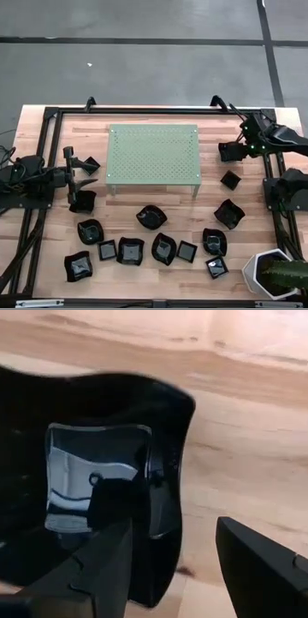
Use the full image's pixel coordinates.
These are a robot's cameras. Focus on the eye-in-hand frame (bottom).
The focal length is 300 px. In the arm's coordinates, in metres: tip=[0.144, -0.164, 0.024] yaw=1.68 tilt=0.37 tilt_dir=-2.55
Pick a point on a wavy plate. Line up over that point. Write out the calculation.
Wavy plate: at (70, 477)
Where the gripper would land: (185, 513)
Error right in the image ≈ -0.057 m
Error up in the image ≈ 0.017 m
Image right, in the arm's axes = (cos(yaw), sin(yaw)) = (cos(1.68), sin(1.68)) = (-0.109, 0.994)
Image up, in the arm's axes = (-sin(yaw), cos(yaw)) = (-0.994, -0.109)
Move = error right × image right + error up × image up = -0.057 × (-0.109, 0.994) + 0.017 × (-0.994, -0.109) = (-0.011, -0.059) m
New position = tip + move = (0.144, -0.164) + (-0.011, -0.059) = (0.133, -0.223) m
Distance to move = √((-0.011)² + (-0.059)²) = 0.060 m
Lined up to begin with (within 0.02 m)? 0.060 ≥ 0.02, so no
